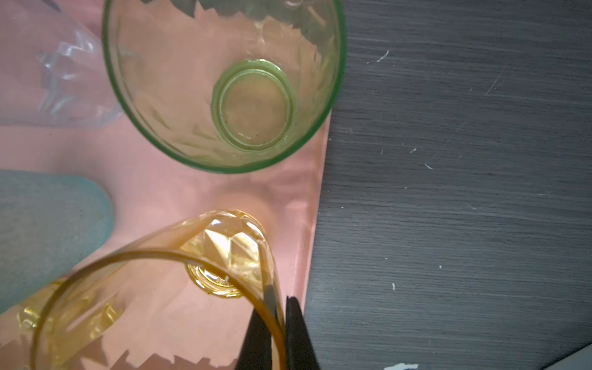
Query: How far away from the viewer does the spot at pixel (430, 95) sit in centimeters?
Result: 17.3
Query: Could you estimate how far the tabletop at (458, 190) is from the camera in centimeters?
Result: 18.2
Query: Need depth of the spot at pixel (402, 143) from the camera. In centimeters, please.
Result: 17.5
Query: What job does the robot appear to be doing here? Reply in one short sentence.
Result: It seems to be handling coloured cups on or over a pink surface.
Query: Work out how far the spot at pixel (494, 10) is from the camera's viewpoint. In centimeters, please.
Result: 17.0
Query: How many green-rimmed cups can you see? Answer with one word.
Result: One
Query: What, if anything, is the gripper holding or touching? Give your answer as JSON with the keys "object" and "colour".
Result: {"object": "cup", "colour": "amber"}
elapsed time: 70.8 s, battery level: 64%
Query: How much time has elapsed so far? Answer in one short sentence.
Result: The elapsed time is 70.8 s.
